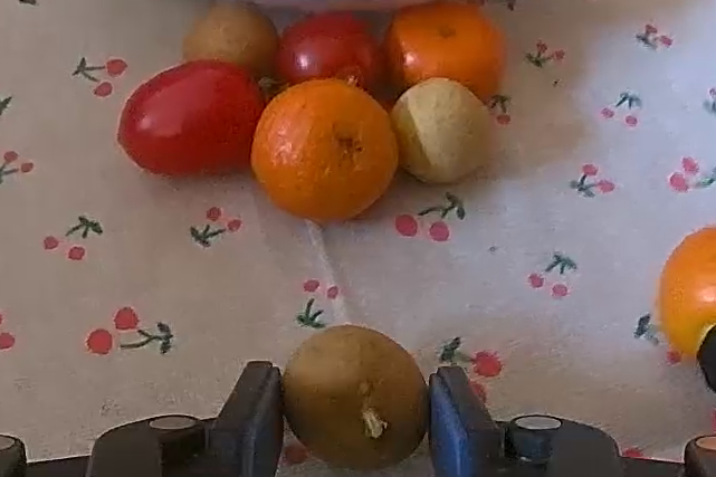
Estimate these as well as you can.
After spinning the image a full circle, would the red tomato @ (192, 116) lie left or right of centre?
left
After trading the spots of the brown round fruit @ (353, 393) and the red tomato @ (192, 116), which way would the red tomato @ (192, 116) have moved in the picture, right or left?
right
